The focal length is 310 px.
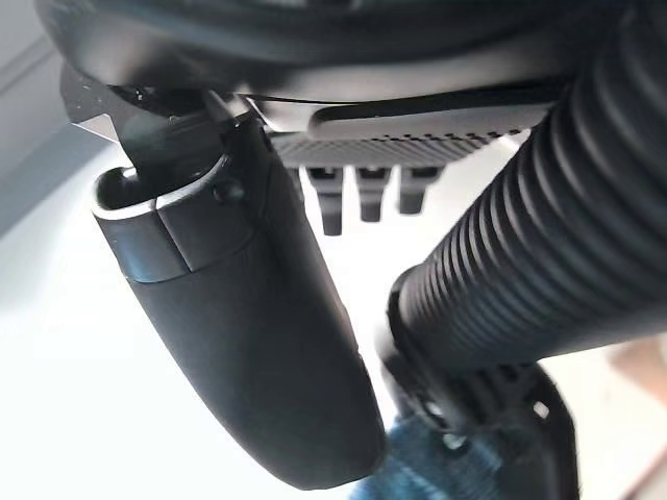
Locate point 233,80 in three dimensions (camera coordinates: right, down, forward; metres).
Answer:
(-0.016, -0.029, 0.051)

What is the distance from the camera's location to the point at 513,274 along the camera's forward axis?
99 mm

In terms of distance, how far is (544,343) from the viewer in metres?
0.112

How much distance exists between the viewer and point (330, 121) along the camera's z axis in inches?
2.66

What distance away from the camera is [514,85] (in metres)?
0.043

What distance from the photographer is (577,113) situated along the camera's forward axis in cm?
6.9

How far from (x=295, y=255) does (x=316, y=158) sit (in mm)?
32

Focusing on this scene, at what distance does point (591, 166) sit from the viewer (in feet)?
0.227

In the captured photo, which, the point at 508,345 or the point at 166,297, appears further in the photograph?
the point at 508,345

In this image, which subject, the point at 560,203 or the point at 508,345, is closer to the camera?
the point at 560,203

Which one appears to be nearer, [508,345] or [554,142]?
[554,142]

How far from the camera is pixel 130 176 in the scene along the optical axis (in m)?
0.067

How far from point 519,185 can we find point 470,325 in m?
0.062

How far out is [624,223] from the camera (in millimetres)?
68

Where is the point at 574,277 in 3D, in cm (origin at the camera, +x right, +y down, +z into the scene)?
(6.4, 0.4, 8.2)

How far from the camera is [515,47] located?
0.037 m

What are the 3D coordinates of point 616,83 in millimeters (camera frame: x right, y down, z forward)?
(55, -35, 60)

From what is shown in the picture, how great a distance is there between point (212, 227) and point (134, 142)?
2.1 centimetres

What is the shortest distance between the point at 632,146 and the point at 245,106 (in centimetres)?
7.7
